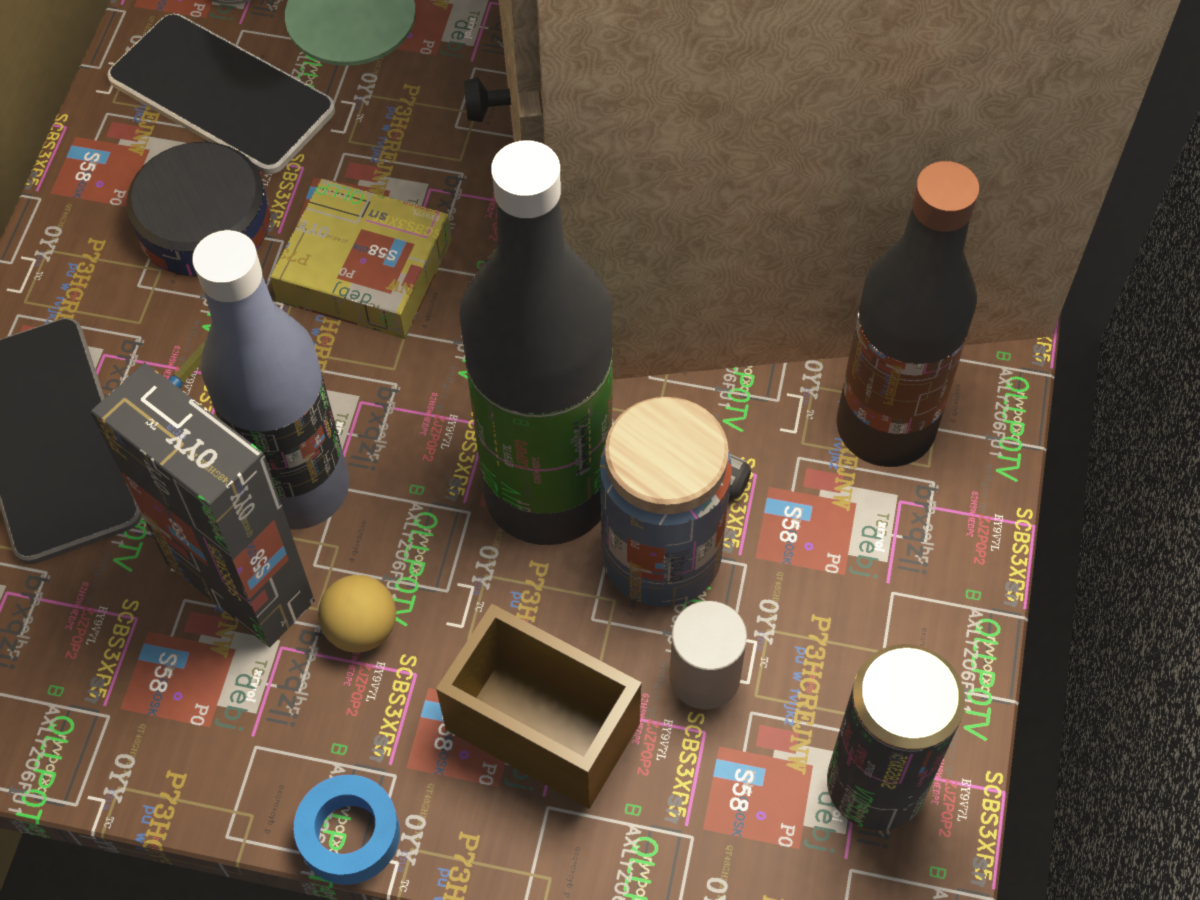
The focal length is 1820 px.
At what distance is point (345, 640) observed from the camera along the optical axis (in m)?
0.99

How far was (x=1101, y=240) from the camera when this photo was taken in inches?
86.42

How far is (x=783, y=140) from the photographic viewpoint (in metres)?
0.92

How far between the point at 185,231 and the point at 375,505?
0.702ft

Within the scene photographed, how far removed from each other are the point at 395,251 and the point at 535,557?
0.21 metres

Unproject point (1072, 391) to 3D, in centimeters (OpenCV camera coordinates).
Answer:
(54.3, -6.7, 209.2)

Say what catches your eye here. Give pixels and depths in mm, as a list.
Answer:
- jar [664,501]: 922 mm
- bottle [538,360]: 883 mm

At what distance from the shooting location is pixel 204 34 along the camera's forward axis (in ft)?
4.04

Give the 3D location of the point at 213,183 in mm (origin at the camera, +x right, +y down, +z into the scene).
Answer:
(-241, -166, 1136)

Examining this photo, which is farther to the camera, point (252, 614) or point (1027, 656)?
point (1027, 656)

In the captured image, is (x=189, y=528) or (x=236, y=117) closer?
(x=189, y=528)

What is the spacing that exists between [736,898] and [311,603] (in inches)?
11.36

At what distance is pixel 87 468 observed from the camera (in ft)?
3.51

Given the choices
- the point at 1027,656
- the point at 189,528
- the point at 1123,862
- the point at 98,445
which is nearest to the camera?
the point at 189,528

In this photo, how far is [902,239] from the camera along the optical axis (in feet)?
3.05

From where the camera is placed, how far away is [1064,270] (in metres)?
1.05

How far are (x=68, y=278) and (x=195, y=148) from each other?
0.374 ft

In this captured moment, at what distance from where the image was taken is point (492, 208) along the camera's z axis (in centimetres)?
116.8
